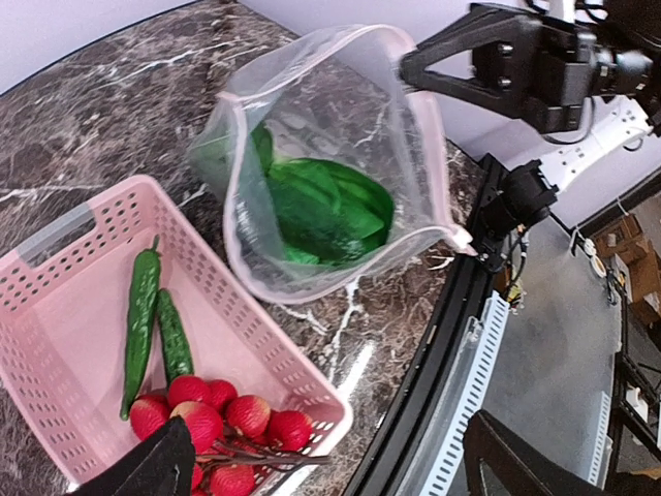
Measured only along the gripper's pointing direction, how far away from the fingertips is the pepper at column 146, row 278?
206 mm
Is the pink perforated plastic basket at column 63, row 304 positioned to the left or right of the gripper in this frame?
Left
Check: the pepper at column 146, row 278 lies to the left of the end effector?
Yes
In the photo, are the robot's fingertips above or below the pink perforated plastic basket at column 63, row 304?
Below
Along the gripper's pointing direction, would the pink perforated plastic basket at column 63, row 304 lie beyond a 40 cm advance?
No
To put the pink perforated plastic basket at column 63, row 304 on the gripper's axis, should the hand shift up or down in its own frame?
Down
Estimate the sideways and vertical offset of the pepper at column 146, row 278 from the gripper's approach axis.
Left: 170 mm / down: 63 mm
